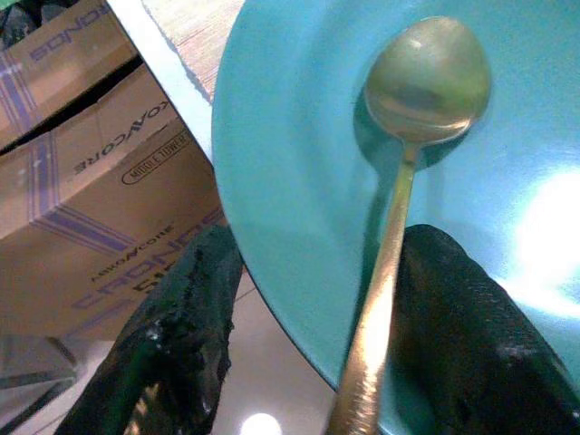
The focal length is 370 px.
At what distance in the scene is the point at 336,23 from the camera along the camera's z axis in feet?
0.44

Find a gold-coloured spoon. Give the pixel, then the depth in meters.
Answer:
[398, 181], 0.106 meters

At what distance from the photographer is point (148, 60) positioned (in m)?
0.20

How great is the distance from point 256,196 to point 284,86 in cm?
4.2

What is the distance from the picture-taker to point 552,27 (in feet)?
0.38

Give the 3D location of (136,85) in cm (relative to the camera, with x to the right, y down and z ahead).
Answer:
(-19.7, -16.4, 47.7)

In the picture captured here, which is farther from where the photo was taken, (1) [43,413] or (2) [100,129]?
(1) [43,413]

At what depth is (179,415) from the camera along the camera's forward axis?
0.06 metres

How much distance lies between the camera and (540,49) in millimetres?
117

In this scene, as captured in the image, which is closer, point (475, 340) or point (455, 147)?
point (475, 340)

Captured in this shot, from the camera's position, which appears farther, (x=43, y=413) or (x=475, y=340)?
(x=43, y=413)

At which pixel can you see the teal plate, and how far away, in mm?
(299,181), 113 mm

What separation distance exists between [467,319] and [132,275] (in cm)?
64.3

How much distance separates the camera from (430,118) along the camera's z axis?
0.373 ft

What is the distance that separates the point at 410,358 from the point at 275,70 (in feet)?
0.32

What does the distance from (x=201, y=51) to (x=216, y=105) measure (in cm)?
9.3

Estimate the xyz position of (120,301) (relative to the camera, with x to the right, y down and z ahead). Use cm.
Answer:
(-30.9, 16.3, 67.4)

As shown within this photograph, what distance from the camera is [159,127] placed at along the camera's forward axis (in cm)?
43.4

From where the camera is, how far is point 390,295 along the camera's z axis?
0.08 meters
